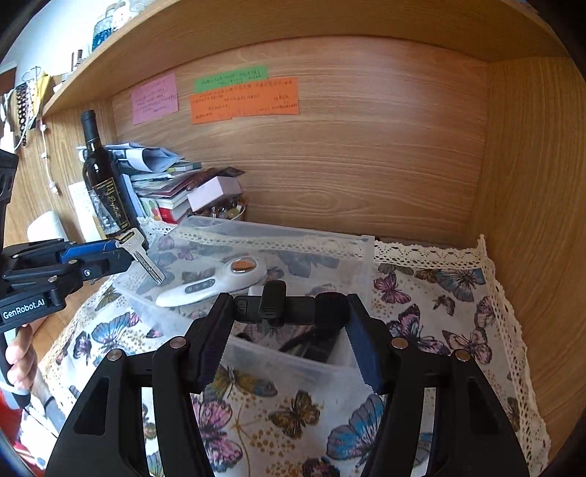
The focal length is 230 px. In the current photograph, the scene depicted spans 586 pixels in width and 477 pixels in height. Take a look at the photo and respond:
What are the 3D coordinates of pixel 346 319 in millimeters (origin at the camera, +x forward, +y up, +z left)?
(102, -39, -26)

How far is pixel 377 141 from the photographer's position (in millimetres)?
313

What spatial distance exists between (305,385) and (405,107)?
14.90 inches

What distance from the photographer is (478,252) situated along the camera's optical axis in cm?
26.3

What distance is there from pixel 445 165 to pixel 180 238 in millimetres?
460

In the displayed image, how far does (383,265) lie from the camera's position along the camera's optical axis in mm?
308

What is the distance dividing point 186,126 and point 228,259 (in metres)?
0.276

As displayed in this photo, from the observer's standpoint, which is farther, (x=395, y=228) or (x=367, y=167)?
(x=395, y=228)

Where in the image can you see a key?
[141,253]

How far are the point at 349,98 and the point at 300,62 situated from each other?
0.096 meters

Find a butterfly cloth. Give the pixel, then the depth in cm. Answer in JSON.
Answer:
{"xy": [440, 312], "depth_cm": 22.4}

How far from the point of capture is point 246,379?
179 millimetres

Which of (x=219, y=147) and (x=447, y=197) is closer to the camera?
(x=447, y=197)

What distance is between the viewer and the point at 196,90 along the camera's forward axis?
32.4cm

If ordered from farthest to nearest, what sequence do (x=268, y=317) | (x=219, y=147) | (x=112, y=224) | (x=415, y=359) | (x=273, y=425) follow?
1. (x=219, y=147)
2. (x=112, y=224)
3. (x=273, y=425)
4. (x=268, y=317)
5. (x=415, y=359)

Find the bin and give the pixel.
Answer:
(361,257)

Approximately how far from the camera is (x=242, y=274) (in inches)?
10.11

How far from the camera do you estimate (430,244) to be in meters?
0.368

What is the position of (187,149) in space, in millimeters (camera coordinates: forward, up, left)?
(398, 181, 212)

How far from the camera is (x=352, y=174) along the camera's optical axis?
0.353 metres
